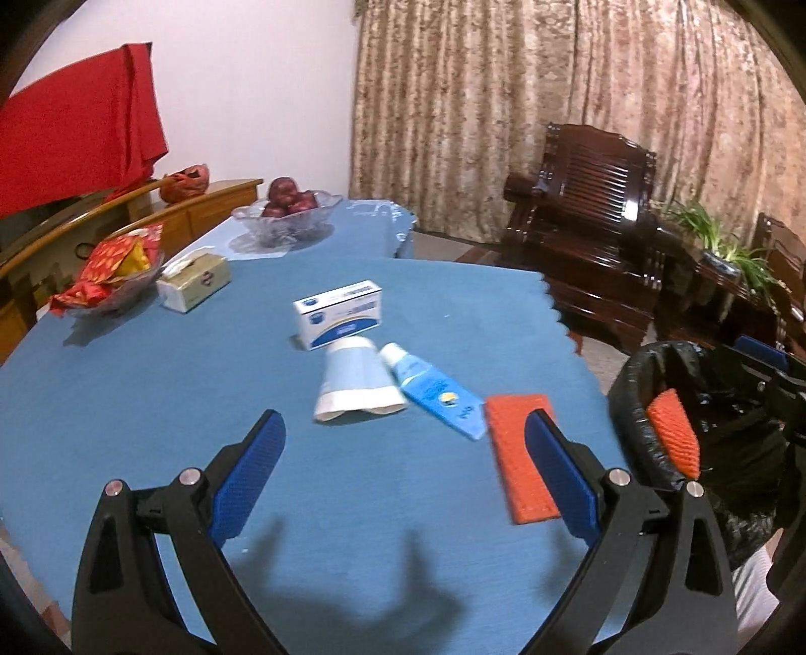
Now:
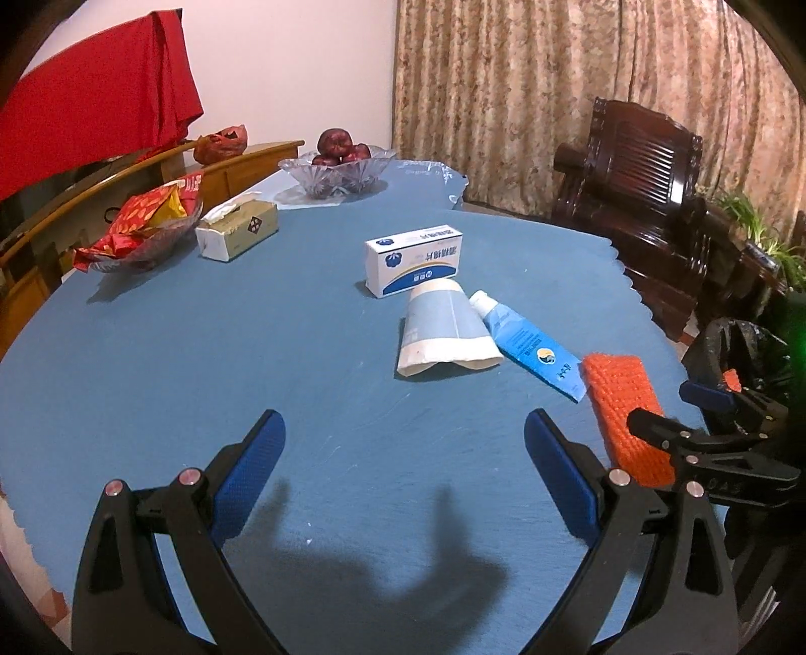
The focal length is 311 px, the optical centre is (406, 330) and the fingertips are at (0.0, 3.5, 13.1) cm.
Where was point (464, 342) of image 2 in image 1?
[370, 392]
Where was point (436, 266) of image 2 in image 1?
[358, 319]
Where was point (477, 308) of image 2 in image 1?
[386, 360]
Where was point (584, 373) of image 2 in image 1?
[485, 413]
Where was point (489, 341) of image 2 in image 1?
[394, 390]
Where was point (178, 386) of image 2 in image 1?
[145, 426]
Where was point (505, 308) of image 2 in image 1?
[414, 358]
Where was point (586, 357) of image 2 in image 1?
[488, 399]
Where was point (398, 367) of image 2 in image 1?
[315, 414]
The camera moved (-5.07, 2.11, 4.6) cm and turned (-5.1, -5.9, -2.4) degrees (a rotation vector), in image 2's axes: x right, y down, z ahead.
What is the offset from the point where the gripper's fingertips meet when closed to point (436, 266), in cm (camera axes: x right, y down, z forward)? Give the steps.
In image 1: (358, 319)
Lens distortion: small
Without the rotation = (358, 319) rotated by (5.1, 5.9, 2.4) degrees = (391, 290)
Shift in x = 391 - 436 = -45 px
Pixels from centre = 391 - 406 = -15 px
Depth = (focal length * move right - pixels from centre * move ahead) / shift = (311 * (-5.07) - (-15) * 4.6) / (-45) = (-1576.77 - (-69)) / (-45) = -1507.77 / (-45) = 33.5 cm
Right of the camera ≈ 3.3 cm
Down from the camera ≈ -7.1 cm
Offset = (right, down, depth) - fingertips = (3.3, -7.1, 33.5) - (0.0, 3.5, 13.1) = (3.3, -10.6, 20.4) cm
Between the fingers? no
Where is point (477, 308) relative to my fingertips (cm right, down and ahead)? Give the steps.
In image 1: (386, 360)
Lens distortion: small
Without the rotation = (386, 360) rotated by (5.1, 5.9, 2.4) degrees = (417, 332)
Shift in x = 417 - 477 = -60 px
Pixels from centre = 417 - 406 = 11 px
Depth = (focal length * move right - pixels from centre * move ahead) / shift = (311 * (-5.07) - 11 * 4.6) / (-60) = (-1576.77 - 50.6) / (-60) = -1627.37 / (-60) = 27.1 cm
Right of the camera ≈ 6.4 cm
Down from the camera ≈ -2.0 cm
Offset = (right, down, depth) - fingertips = (6.4, -2.0, 27.1) - (0.0, 3.5, 13.1) = (6.4, -5.5, 14.0) cm
Between the fingers? no
